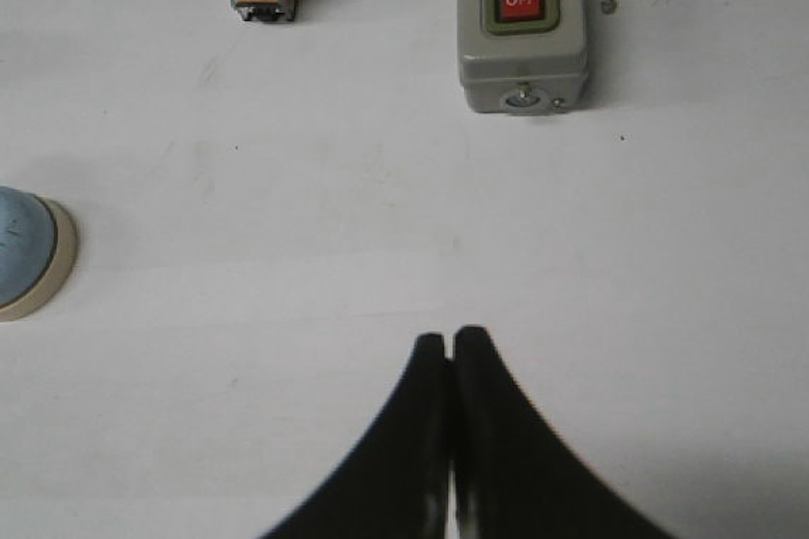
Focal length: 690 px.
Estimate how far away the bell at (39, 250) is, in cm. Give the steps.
Actual size ≈ 5.3 cm
Edge pixels: (39, 197), (39, 309)
Size in pixels = 309 - 197 = 112 px
Depth = focal length × actual size / size in pixels = 690 × 5.3 / 112 = 32.7 cm
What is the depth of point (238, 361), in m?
0.314
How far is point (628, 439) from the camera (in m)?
0.286
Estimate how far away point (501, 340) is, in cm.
30.7
